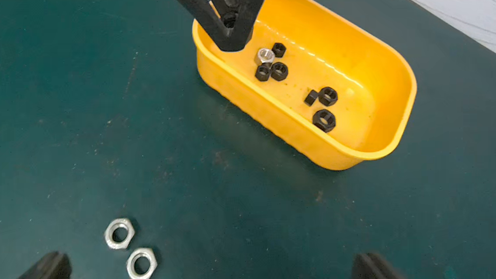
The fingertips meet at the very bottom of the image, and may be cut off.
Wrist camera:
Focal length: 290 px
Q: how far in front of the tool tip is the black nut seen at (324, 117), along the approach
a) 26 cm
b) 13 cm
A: a
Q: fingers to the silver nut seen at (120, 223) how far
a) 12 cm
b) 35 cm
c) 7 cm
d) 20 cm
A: d
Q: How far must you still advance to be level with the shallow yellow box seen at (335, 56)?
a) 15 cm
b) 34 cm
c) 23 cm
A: b
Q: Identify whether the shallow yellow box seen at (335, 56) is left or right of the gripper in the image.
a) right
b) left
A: a
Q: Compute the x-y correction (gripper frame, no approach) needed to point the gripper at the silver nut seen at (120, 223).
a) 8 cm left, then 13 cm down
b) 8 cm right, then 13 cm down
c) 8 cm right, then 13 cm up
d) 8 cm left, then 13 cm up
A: a
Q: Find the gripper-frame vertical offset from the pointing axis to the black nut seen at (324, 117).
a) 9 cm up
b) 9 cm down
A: b
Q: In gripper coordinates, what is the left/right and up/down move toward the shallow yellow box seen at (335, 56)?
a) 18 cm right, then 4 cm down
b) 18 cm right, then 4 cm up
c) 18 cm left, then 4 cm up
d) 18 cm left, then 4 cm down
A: a
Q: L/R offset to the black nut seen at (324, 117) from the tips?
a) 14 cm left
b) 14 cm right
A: b
